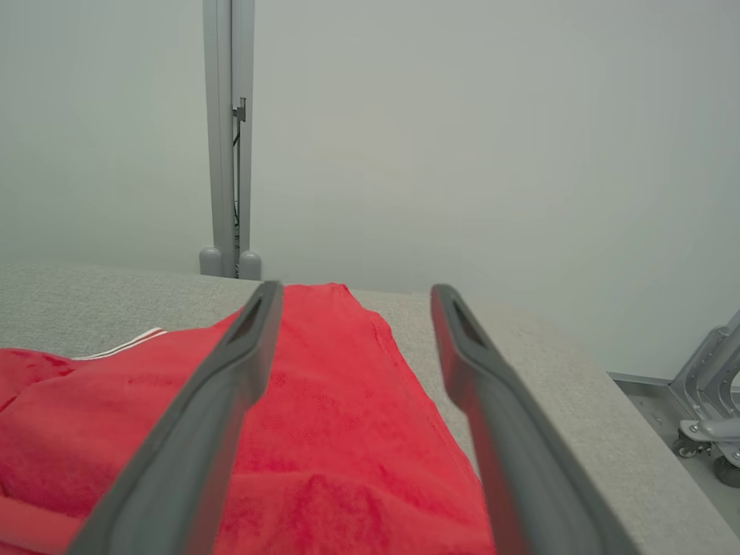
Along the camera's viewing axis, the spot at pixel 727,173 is 63.9 cm out.
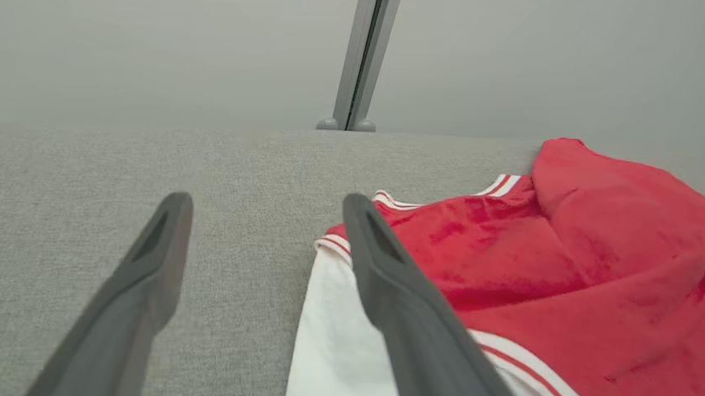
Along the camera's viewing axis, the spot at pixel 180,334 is 19.0 cm out.
